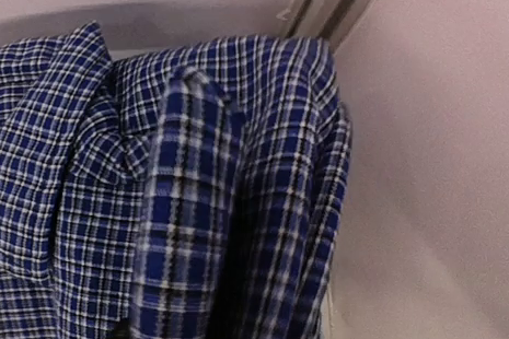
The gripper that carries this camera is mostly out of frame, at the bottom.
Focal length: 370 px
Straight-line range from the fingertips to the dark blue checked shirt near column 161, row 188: 0.06 m.
